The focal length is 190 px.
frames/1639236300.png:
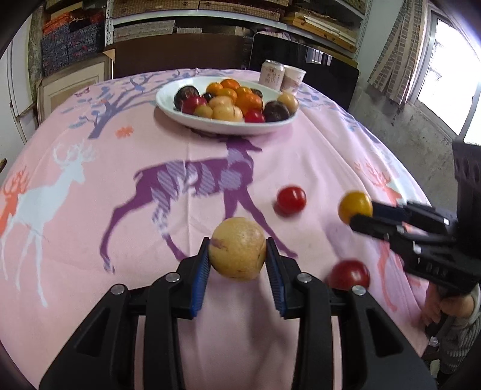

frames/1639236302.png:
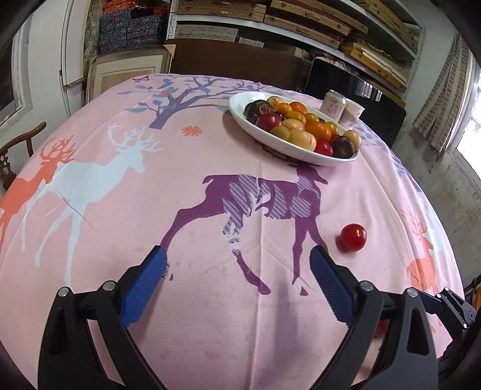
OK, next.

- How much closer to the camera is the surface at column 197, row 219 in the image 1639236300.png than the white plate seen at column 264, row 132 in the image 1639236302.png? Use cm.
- 5.6 cm
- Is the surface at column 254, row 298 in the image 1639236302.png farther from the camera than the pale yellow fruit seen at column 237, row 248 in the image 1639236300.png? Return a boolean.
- true
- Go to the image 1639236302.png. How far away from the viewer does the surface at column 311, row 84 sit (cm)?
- approx. 93.4 cm
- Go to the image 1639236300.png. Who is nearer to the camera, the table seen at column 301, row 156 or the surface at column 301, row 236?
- the surface at column 301, row 236
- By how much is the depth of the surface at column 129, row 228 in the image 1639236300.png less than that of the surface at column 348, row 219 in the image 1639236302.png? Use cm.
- 5.5 cm
